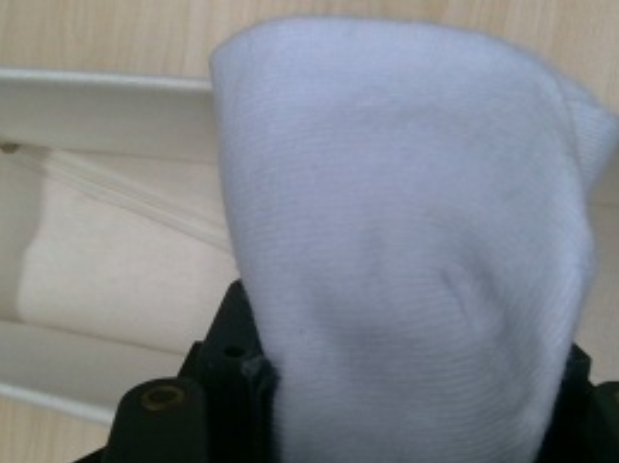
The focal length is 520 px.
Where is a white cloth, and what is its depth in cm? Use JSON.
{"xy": [418, 149], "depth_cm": 7.7}
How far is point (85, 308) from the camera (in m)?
0.26
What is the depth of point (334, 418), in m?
0.07
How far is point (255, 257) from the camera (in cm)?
8.1
